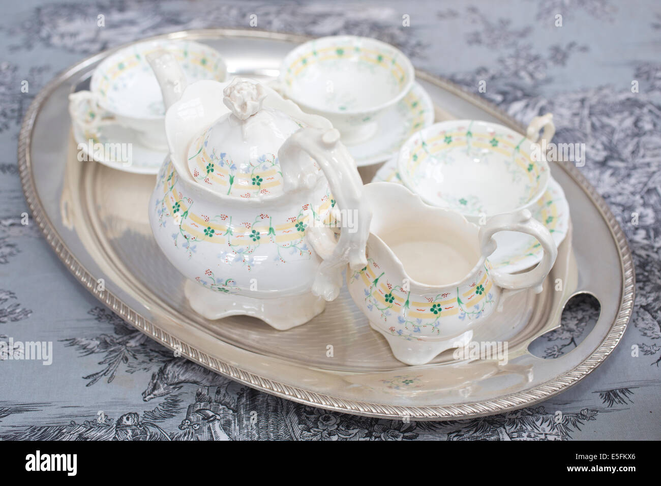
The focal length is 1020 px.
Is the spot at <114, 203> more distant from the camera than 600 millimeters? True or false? true
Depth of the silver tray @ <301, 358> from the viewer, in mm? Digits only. 705
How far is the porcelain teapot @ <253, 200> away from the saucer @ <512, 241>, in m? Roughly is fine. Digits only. 0.22
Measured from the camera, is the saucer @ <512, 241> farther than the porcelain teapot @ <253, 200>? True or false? true
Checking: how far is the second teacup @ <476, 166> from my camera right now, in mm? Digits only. 804
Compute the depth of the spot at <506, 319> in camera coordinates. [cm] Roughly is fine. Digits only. 73
